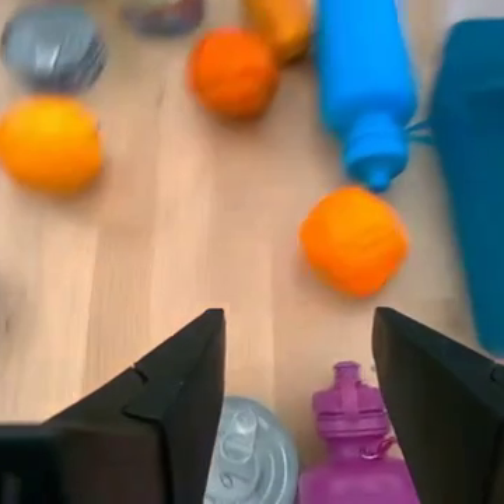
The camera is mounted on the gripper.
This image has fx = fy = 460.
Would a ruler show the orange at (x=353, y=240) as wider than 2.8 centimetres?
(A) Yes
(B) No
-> A
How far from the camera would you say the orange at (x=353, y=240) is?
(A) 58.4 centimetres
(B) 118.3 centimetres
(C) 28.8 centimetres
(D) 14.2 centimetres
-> C
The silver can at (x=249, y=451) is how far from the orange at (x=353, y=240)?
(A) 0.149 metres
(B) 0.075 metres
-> A
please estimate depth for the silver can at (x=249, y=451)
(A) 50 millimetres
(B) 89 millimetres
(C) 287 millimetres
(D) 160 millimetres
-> C
